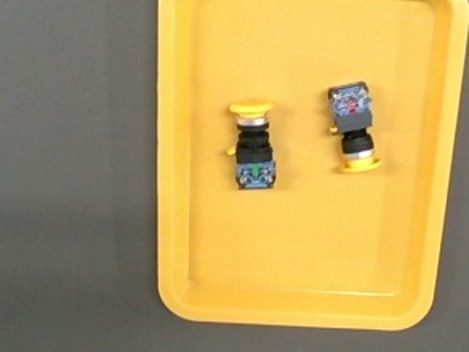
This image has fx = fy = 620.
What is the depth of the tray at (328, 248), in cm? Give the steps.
Actual size ≈ 26.5 cm
Opposite edges: (158, 137), (452, 152)
Size in pixels = √((452 - 158)² + (152 - 137)²) = 294 px
Depth = focal length × actual size / size in pixels = 620 × 26.5 / 294 = 55.9 cm
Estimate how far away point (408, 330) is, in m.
0.636
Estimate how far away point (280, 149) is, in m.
0.585
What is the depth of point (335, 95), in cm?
54.5
